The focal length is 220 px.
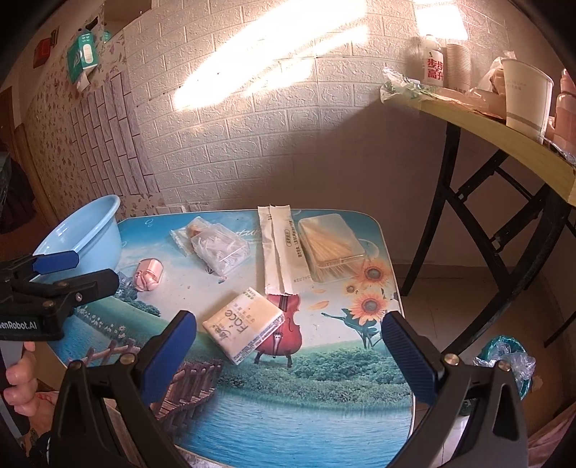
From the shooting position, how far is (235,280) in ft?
0.840

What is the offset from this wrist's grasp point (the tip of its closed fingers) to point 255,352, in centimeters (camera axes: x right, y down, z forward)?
(-3.1, 5.9, 5.4)

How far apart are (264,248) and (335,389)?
0.187m

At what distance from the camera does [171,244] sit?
0.327 m

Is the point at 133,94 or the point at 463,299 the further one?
the point at 463,299

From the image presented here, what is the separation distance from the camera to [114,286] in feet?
0.388

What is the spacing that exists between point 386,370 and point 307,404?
7.3 cm

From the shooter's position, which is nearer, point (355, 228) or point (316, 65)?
point (355, 228)

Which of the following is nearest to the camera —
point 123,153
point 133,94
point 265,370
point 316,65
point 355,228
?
point 265,370

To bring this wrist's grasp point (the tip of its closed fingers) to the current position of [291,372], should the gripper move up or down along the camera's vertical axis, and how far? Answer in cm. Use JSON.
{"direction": "down", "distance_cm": 7.0}

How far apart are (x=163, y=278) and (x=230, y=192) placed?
57.7 cm

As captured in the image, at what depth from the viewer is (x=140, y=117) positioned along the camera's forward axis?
0.604m

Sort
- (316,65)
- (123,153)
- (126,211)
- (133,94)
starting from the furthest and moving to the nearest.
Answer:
(126,211) → (123,153) → (133,94) → (316,65)

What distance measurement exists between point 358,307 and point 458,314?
0.874 metres

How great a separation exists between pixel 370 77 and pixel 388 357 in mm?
653

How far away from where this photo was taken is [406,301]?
82.3 cm

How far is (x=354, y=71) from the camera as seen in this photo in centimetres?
44.7

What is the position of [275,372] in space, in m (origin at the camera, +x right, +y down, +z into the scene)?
(-0.011, 0.107, 0.166)

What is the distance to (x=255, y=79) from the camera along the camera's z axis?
506mm

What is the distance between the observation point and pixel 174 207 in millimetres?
885

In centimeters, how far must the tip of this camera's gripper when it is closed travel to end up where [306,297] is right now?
10.3

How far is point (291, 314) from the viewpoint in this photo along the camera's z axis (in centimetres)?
21.3

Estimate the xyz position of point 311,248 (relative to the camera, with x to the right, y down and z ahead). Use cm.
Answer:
(2.5, 0.1, 24.4)

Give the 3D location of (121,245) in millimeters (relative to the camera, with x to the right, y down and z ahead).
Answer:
(-305, -3, 317)

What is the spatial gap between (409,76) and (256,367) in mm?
733

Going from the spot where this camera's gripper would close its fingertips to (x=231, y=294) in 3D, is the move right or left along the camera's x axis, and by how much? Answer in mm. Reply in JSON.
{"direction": "left", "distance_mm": 66}

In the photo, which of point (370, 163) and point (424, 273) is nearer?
point (370, 163)
